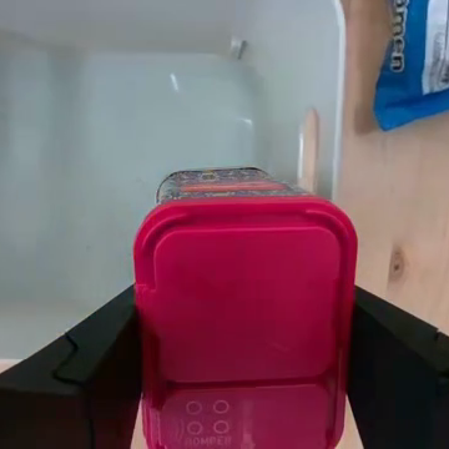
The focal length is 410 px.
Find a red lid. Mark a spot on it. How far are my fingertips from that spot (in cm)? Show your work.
Where the fingertips would meet: at (236, 299), depth ≈ 11.0 cm
Red lid: at (246, 299), depth ≈ 8.2 cm
Forward = object depth - fingertip depth = 8.2 - 11.0 = -2.8 cm
Right of the fingertips ≈ -0.1 cm
Down from the fingertips ≈ -0.5 cm
Total distance = sqrt(forward^2 + right^2 + down^2) = sqrt((-2.8)^2 + (-0.1)^2 + (-0.5)^2) = 2.8 cm
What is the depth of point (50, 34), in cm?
18.5
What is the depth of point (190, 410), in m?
0.088
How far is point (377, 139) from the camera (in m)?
0.199
